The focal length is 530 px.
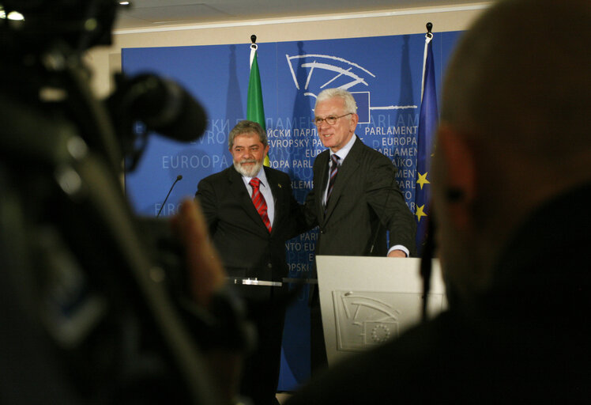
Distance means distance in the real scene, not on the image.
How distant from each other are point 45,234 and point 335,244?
12.1ft

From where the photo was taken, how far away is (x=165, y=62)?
18.7 feet

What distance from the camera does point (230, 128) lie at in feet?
18.3

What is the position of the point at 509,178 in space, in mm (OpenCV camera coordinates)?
(199, -22, 495)

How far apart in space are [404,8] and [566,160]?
5279 mm

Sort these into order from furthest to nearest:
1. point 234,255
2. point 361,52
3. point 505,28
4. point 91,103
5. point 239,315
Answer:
point 361,52 > point 234,255 > point 505,28 > point 239,315 > point 91,103

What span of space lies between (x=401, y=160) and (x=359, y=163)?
1195 mm

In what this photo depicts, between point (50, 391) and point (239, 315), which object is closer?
point (50, 391)

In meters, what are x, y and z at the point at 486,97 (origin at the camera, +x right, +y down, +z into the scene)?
(0.18, -0.10, 0.50)

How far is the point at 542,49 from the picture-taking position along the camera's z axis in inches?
19.4

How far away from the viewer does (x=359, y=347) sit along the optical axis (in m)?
2.59

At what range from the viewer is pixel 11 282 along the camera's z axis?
0.95 feet

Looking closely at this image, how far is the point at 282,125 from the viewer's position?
539 centimetres

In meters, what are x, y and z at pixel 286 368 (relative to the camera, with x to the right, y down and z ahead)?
(-0.09, 1.61, 5.16)

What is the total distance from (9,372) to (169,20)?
594 centimetres

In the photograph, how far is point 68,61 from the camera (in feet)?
1.18

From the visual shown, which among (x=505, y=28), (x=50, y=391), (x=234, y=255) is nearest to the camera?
(x=50, y=391)

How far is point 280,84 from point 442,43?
163 cm

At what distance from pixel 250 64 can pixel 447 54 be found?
193 centimetres

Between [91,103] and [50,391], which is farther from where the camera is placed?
[91,103]

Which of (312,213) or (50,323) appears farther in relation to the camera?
(312,213)

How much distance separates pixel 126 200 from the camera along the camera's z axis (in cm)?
34

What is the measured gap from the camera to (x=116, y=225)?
0.32 m
